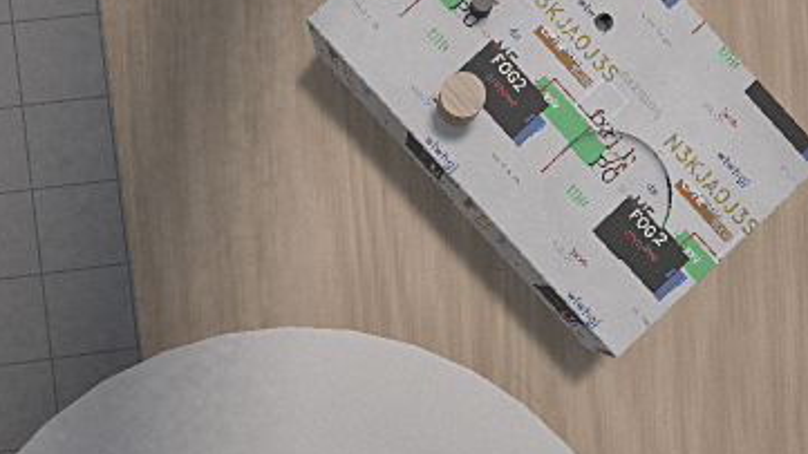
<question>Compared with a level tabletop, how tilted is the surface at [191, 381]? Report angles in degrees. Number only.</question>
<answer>17</answer>
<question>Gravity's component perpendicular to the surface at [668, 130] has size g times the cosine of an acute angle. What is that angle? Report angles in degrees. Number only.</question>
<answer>0</answer>
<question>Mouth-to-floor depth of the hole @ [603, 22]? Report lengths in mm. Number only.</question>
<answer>7</answer>
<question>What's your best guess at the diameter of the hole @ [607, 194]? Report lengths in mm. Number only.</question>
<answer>45</answer>
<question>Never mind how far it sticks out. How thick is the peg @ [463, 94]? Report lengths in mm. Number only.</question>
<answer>15</answer>
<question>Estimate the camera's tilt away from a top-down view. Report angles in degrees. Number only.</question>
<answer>4</answer>
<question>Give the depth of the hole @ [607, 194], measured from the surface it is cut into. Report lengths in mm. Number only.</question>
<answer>3</answer>
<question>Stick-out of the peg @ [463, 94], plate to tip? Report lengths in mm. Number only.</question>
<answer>16</answer>
